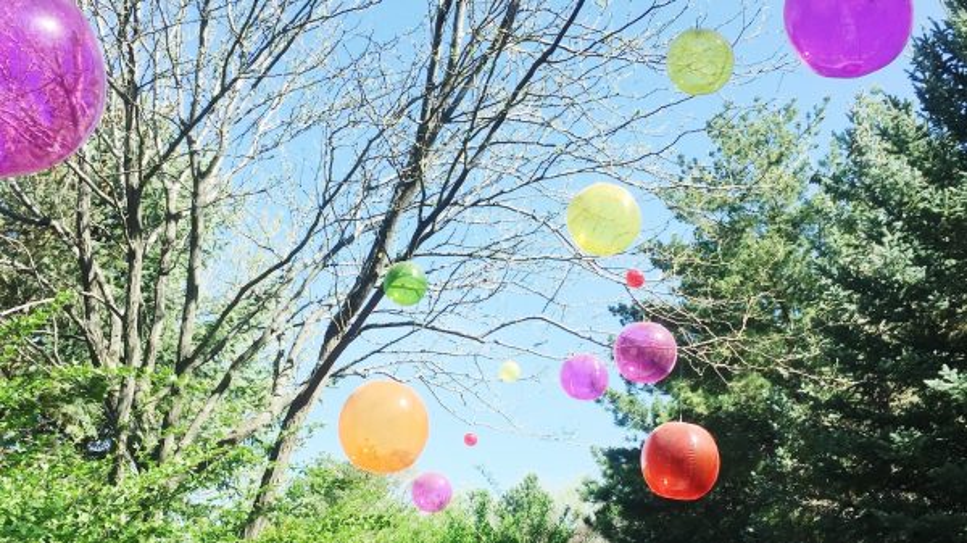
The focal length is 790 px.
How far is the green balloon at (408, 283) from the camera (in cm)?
437.5
